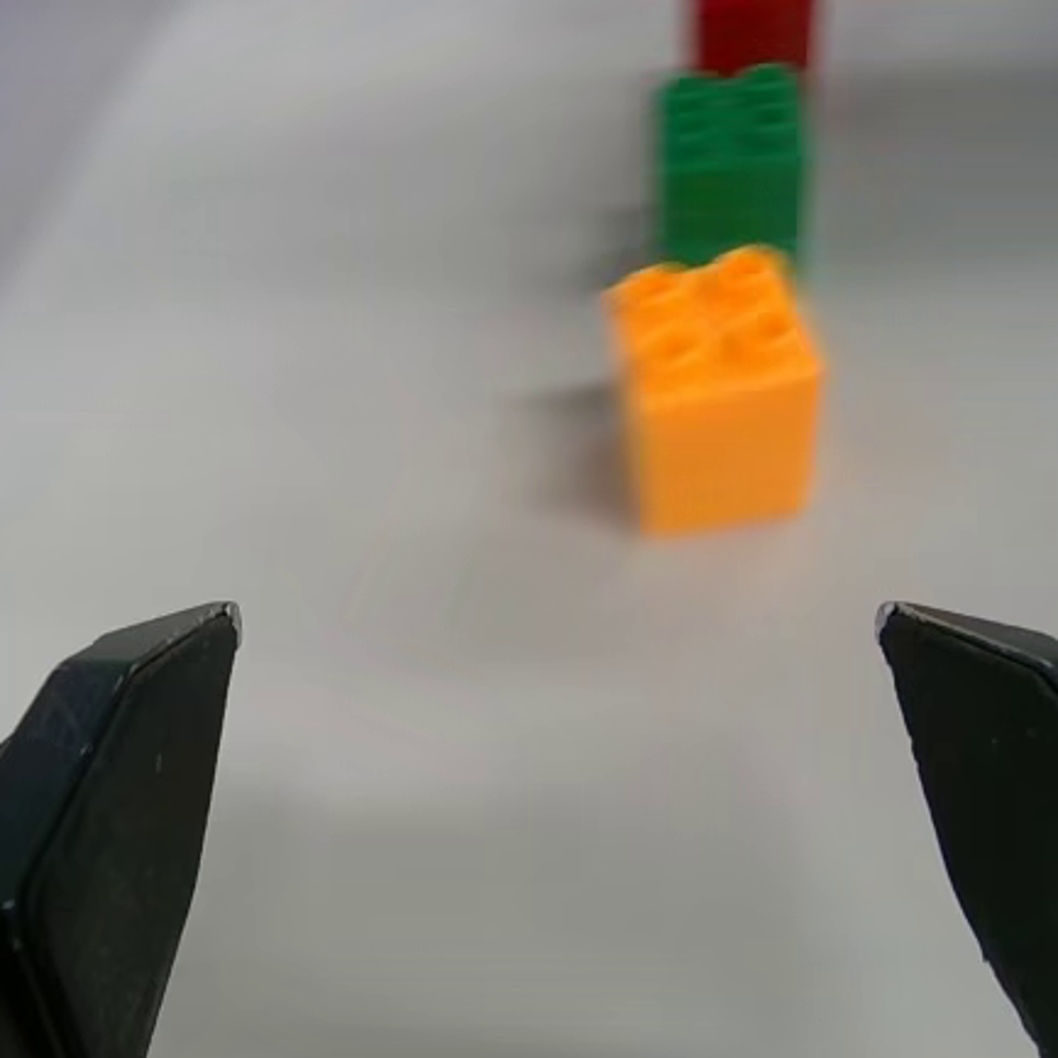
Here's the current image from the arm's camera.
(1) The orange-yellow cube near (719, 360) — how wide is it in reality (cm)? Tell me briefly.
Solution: Somewhere near 3.2 cm.
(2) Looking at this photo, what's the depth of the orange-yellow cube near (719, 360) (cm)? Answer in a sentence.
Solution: The depth is 16.3 cm.
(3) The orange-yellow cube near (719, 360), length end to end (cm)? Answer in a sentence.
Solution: My estimate is 4.7 cm.
